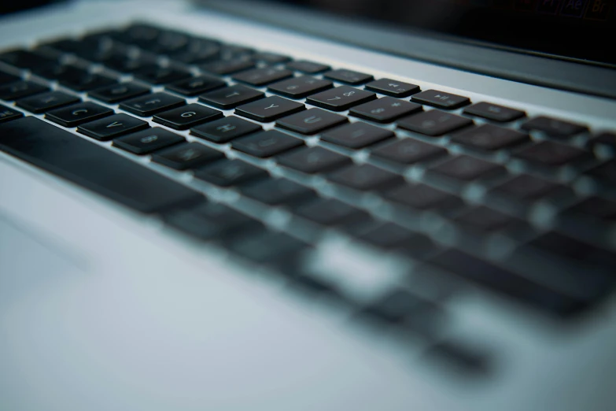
**How far is the key cap at column 489, row 137 from me, looking through this camera? Reply in plain English.**
Roughly 224 mm from the viewpoint.

